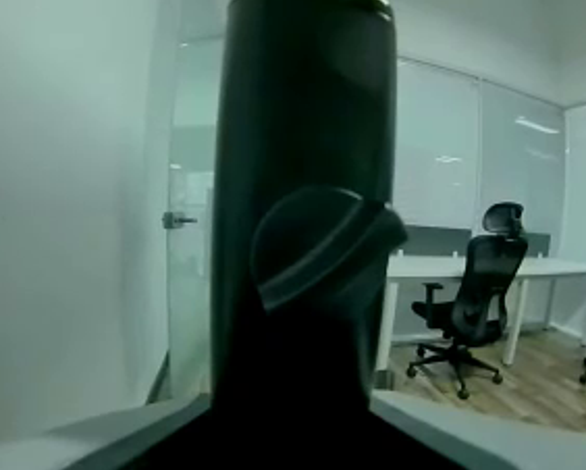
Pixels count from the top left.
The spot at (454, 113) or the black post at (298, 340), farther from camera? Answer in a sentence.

It would be the spot at (454, 113).

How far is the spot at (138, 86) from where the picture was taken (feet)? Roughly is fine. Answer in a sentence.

That's 4 ft.

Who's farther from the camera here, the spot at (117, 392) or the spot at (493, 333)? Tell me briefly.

The spot at (493, 333).

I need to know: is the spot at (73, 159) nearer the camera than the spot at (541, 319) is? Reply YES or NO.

YES.

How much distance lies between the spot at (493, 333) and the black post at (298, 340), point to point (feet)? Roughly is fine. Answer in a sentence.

The distance is about 7 ft.

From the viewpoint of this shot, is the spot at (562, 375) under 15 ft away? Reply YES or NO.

YES.

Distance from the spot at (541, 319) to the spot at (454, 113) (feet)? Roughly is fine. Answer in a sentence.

My estimate is 8 ft.

